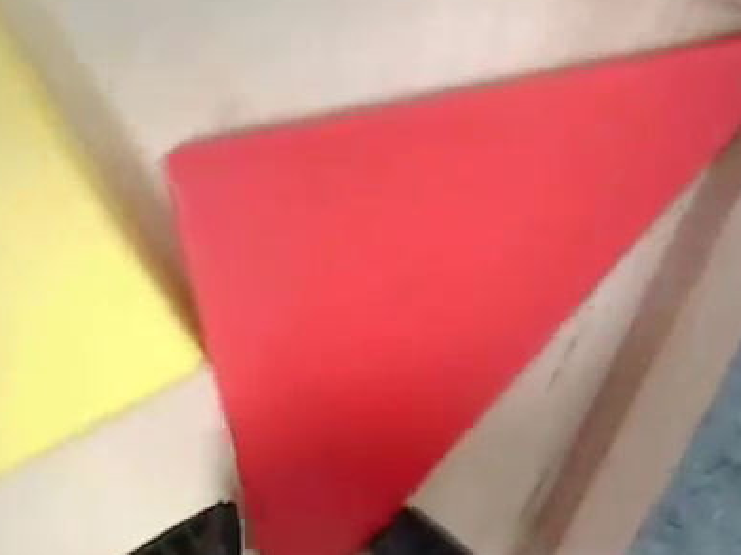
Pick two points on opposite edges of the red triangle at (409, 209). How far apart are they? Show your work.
Physical size ≈ 4.0 cm
Edge pixels: (310, 119), (550, 336)
Size in the image = √((550 - 310)² + (336 - 119)²) = 324 px
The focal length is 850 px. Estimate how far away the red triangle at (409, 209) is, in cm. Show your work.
Depth = focal length · physical size / size in the image = 850 · 4.0 / 324 = 10.5 cm
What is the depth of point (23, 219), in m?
0.100
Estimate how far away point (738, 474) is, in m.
0.115
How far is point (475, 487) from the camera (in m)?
0.122
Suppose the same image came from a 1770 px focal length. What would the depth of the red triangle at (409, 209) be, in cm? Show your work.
Depth = focal length · physical size / size in the image = 1770 · 4.0 / 324 = 21.9 cm
